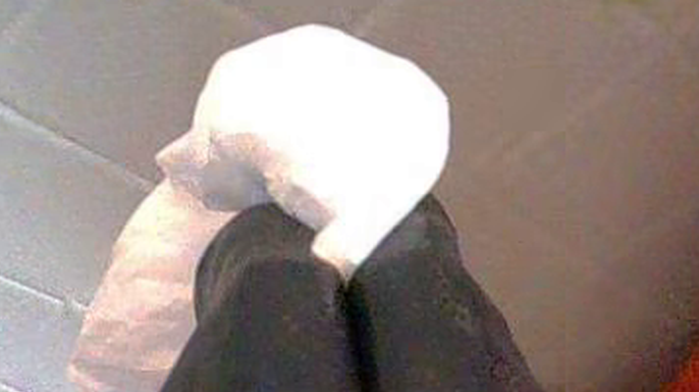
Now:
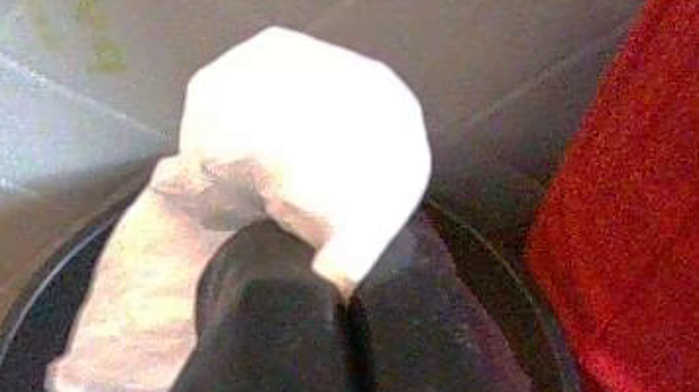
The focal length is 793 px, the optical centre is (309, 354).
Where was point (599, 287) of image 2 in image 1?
out of view
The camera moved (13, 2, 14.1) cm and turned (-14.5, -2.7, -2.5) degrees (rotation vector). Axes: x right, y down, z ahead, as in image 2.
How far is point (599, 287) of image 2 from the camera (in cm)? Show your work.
Same point in image 1: out of view, so can't triangulate
Depth ≈ 33.0 cm
